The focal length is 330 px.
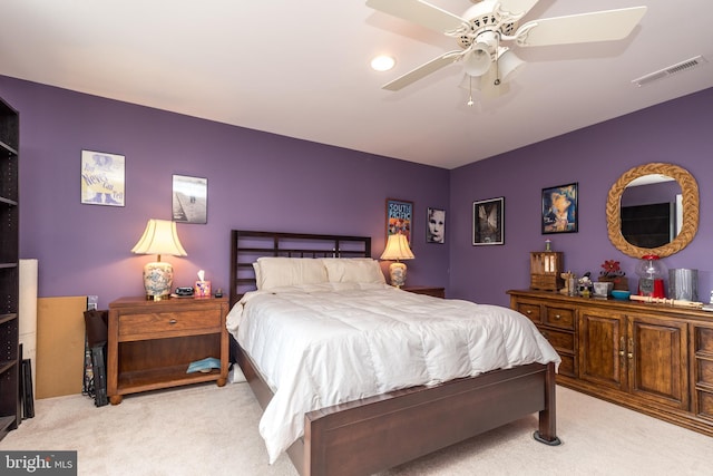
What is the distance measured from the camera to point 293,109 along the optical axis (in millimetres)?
3176

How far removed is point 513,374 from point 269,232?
2703mm

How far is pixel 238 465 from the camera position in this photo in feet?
6.11

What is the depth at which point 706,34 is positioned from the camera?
6.68 ft

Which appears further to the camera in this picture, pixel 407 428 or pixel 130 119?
pixel 130 119

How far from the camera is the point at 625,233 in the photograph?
3.15 meters

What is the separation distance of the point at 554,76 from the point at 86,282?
4.19 m

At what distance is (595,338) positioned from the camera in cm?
289

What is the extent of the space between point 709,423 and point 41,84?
18.5 feet

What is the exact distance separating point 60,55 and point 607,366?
4.84 m

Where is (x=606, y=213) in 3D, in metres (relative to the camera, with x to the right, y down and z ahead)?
(2.49, -0.24, 3.31)

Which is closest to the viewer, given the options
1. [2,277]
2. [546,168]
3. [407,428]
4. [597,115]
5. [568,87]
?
[407,428]

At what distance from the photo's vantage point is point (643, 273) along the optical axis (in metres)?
2.91

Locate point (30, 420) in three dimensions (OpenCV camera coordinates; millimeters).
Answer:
(-2277, 1276, 2324)

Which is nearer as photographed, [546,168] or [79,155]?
[79,155]

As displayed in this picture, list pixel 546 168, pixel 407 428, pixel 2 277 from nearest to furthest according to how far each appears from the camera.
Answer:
pixel 407 428 → pixel 2 277 → pixel 546 168

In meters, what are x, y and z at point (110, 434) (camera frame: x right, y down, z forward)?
(-1.60, 1.28, 2.17)

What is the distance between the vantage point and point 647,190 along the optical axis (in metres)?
3.04

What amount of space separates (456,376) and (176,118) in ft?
11.0

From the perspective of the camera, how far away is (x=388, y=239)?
4.43 m

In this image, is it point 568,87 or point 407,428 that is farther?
point 568,87

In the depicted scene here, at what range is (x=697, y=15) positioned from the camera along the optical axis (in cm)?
188

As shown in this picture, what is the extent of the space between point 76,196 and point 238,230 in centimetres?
138
